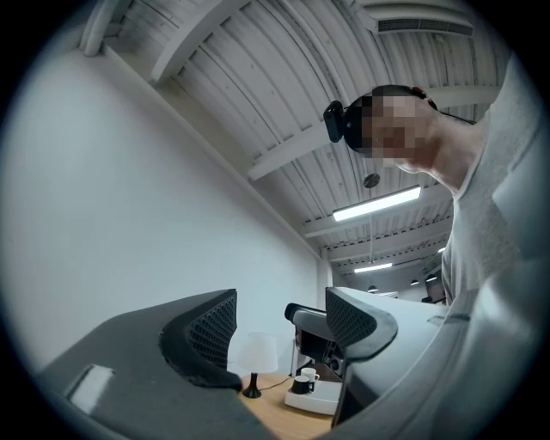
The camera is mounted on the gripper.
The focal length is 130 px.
What is the distance between the spot at pixel (x=263, y=242) and the spot at pixel (x=252, y=148), measured point to point (metres)? Number only.
1.28
The spot at pixel (x=180, y=214) is less than 0.7 m from camera, true? True or false?
false
quick q: the spot at pixel (x=344, y=237) farther from cam than the spot at pixel (x=252, y=148)? True or false?
true
